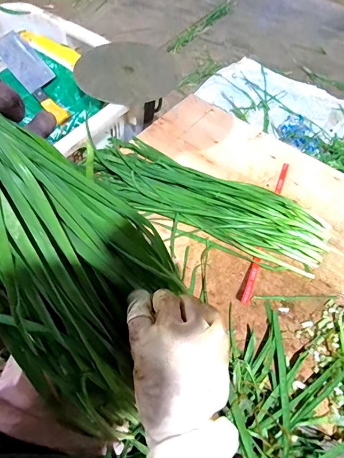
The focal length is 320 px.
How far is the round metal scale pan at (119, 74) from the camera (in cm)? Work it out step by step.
Endpoints: (72, 72), (177, 72)
Physical size ≈ 21.4 cm
Size in the image = 177 - 72 = 105 px
Distance = focal length · physical size / size in the image = 320 · 21.4 / 105 = 65.2 cm
